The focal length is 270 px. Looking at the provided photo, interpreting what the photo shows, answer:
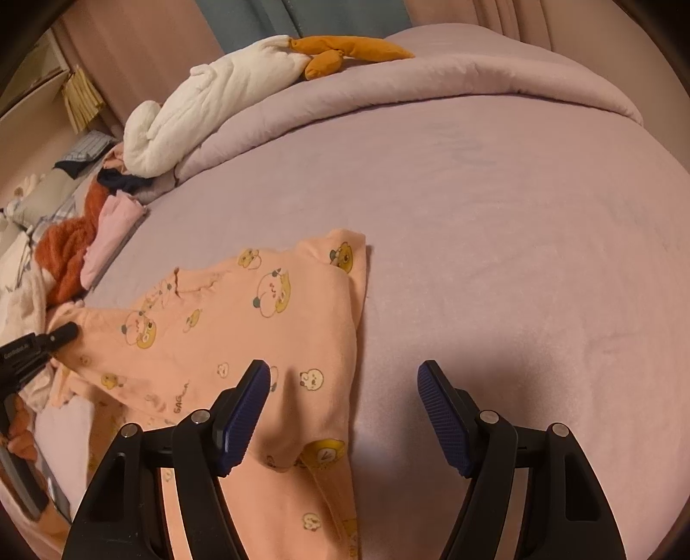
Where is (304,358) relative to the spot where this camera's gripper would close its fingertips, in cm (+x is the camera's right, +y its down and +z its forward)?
(-2.4, -0.2, 1.6)

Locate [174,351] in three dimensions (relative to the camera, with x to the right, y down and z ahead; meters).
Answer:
(-0.162, 0.052, 0.212)

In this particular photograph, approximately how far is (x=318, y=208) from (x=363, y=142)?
137 millimetres

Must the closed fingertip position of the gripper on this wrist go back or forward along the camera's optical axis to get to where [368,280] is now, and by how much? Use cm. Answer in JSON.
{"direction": "forward", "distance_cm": 5.4}

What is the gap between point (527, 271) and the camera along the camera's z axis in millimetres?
145

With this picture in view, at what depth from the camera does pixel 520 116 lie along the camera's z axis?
25.0cm

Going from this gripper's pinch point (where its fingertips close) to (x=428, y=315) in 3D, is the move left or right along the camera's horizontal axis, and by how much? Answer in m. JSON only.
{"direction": "right", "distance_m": 0.049}

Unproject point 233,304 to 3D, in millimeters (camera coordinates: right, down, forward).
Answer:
(-94, 7, 212)

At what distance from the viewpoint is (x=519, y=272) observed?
0.147 m

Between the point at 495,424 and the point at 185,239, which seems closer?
the point at 495,424

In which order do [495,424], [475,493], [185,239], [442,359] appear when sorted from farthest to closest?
[185,239]
[442,359]
[495,424]
[475,493]

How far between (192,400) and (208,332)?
0.200ft

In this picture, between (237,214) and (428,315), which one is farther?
(237,214)

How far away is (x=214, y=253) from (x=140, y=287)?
167mm

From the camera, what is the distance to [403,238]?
0.639 feet

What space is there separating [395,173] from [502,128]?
0.570ft

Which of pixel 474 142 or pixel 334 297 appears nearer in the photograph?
pixel 334 297

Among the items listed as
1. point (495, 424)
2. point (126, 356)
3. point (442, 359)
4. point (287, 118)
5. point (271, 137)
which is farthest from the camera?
point (271, 137)

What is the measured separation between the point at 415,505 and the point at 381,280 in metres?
0.141

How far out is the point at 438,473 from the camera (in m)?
0.105

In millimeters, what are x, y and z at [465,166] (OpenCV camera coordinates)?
(119, -128, 220)

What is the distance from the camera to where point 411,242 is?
0.623 feet

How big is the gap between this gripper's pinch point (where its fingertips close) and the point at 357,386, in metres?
0.022

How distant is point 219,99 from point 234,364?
1.838 ft

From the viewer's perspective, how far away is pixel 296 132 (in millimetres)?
417

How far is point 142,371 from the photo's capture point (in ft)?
0.705

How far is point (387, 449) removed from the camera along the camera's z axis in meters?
0.120
